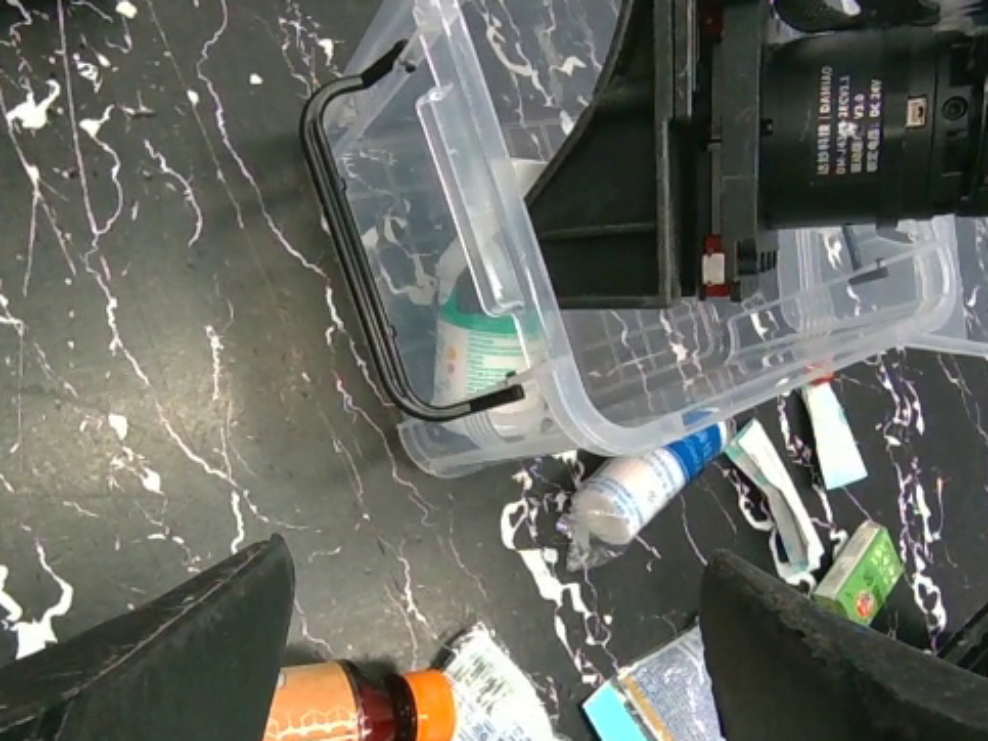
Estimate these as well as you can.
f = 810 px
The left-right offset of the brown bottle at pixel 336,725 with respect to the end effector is 2.0 inches left.
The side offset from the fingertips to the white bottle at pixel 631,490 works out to 2.3 inches right.
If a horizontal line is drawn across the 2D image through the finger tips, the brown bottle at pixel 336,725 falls below it.
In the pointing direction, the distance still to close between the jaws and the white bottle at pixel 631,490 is 5.3 inches.
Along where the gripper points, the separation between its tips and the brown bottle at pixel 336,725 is 0.8 inches.
